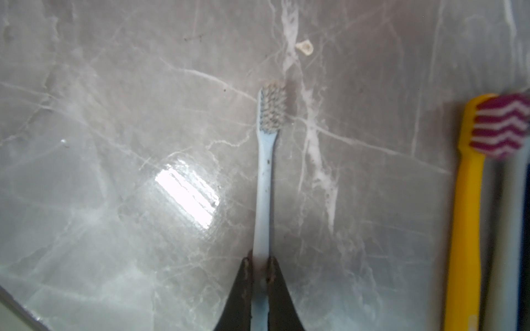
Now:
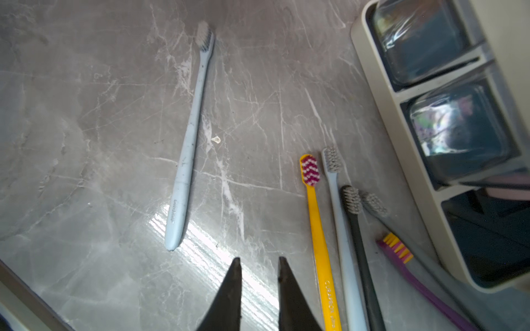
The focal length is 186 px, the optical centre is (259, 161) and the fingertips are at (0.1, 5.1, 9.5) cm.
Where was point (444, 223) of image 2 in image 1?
out of view
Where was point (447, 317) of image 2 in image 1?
out of view
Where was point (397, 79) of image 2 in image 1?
out of view
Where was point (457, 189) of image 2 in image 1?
out of view
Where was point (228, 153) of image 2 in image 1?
[324, 77]
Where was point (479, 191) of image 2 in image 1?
out of view
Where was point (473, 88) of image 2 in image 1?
out of view
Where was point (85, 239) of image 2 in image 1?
[60, 201]
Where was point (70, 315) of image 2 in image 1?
[43, 311]
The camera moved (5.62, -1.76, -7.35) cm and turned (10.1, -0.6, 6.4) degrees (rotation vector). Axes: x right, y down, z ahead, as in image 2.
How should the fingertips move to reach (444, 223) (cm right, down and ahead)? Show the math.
Same point in image 1: out of view, so can't triangulate
Estimated depth ≈ 14.0 cm
Right of the camera ≈ 14.0 cm
Down from the camera ≈ 4.4 cm
Offset = (right, down, depth) − fingertips = (14.0, 4.4, 14.0) − (0.1, 5.1, 9.5) = (13.9, -0.7, 4.5) cm
Would the fingertips close on that exact spot? no
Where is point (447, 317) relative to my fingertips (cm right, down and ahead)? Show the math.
Same point in image 1: out of view, so can't triangulate
Estimated depth ≈ 15.3 cm
Right of the camera ≈ 15.5 cm
Down from the camera ≈ 12.0 cm
Offset = (right, down, depth) − fingertips = (15.5, 12.0, 15.3) − (0.1, 5.1, 9.5) = (15.4, 6.9, 5.8) cm
Would the fingertips close on that exact spot? no
